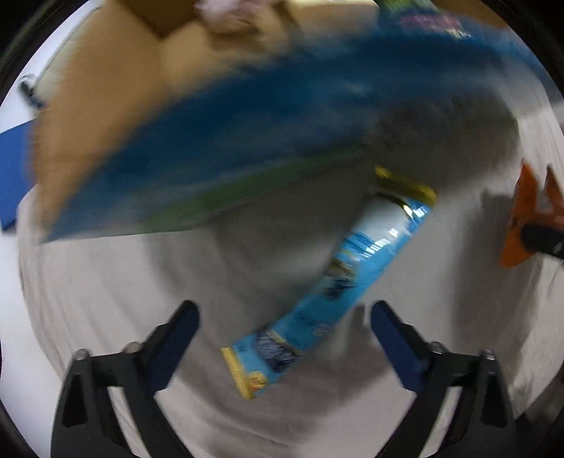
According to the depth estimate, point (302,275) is 115 mm from the camera.
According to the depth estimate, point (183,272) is 126 mm from the camera.
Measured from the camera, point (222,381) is 125 mm away.
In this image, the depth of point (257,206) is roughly 116 mm.
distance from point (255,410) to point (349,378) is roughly 74 mm
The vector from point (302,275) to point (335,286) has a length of 22 mm.
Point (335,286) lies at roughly 99 mm from the camera.
